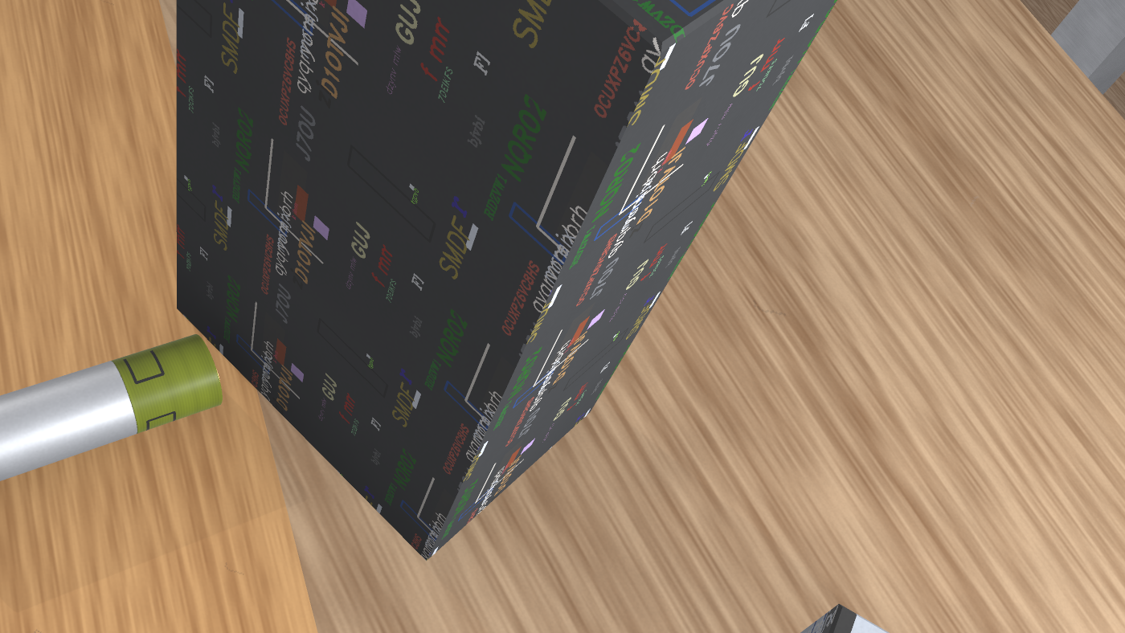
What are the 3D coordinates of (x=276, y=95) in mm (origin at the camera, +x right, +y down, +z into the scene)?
(-52, -40, 220)

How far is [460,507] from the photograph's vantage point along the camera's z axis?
0.908 feet

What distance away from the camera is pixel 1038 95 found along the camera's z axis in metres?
0.452

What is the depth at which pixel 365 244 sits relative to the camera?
0.228m

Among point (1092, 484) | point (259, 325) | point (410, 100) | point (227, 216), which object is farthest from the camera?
point (1092, 484)

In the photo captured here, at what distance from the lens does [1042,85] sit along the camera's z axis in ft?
1.497

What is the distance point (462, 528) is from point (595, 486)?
38 mm

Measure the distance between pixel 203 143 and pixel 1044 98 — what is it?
0.327 meters

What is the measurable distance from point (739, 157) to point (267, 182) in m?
0.093

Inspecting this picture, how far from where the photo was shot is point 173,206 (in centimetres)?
32.9

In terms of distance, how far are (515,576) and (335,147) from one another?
12.8 centimetres

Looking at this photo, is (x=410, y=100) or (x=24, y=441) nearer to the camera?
(x=410, y=100)

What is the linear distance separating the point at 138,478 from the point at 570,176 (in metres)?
0.161

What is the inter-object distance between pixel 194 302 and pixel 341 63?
0.122 m

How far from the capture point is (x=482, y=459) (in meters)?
0.255

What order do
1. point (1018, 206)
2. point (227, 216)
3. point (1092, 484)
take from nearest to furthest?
point (227, 216) < point (1092, 484) < point (1018, 206)

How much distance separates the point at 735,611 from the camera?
0.309 m

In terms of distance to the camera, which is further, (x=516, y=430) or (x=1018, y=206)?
(x=1018, y=206)

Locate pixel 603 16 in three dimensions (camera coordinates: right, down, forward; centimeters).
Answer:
(0.5, -3.8, 15.4)

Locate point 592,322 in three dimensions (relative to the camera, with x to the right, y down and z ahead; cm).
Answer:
(0.6, 0.1, 24.1)

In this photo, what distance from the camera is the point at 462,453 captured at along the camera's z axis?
249 mm

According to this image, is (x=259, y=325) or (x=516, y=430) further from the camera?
(x=259, y=325)

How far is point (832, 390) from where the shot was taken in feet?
1.163
